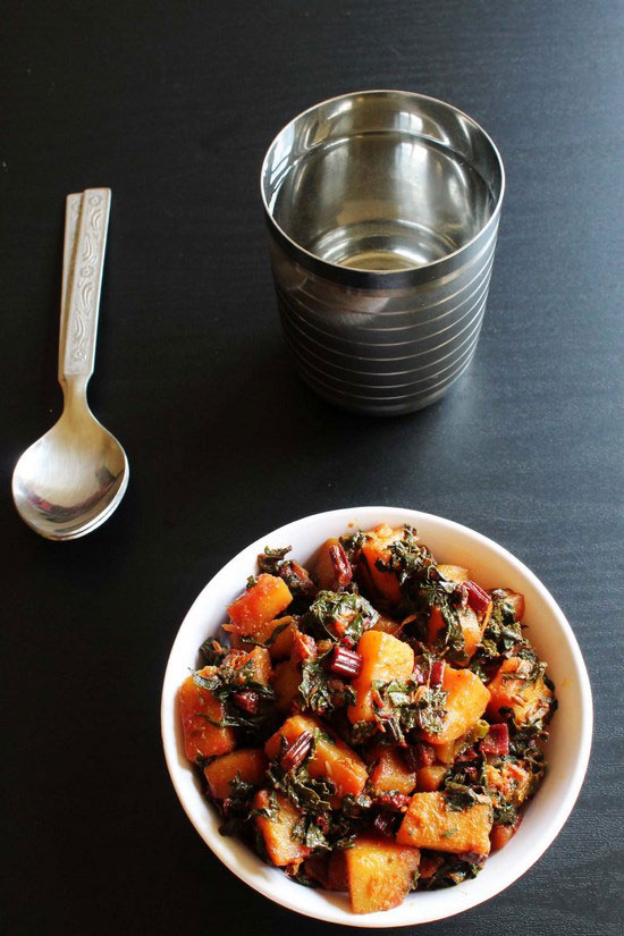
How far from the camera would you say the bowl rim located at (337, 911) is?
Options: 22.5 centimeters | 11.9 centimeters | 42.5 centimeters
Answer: 42.5 centimeters
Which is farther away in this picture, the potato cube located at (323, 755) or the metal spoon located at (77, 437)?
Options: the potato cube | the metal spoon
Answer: the metal spoon
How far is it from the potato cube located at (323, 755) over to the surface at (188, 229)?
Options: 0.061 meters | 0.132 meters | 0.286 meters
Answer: 0.286 meters
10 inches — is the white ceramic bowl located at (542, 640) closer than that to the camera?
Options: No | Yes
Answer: No
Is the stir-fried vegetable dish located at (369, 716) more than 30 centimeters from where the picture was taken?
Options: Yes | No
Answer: Yes
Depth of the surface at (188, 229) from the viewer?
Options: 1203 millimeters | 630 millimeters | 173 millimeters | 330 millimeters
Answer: 630 millimeters
